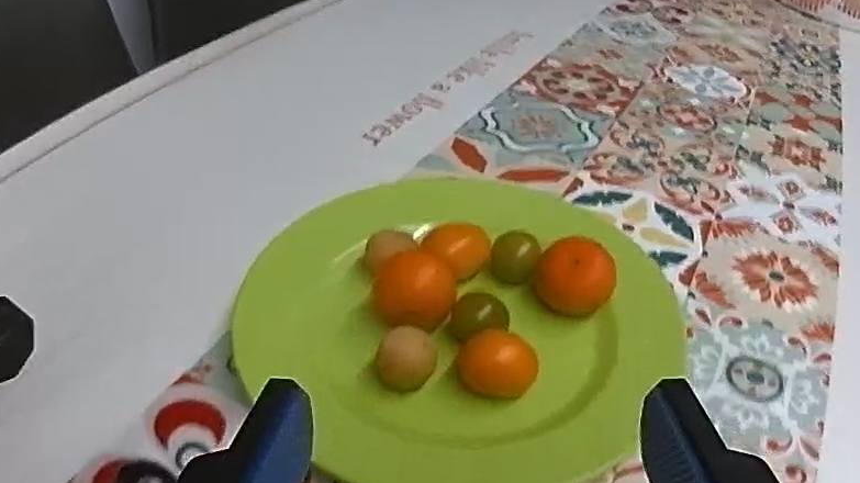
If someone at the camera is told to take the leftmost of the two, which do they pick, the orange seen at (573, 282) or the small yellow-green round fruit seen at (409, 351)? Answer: the small yellow-green round fruit
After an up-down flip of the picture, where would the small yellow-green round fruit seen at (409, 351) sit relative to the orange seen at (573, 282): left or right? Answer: left
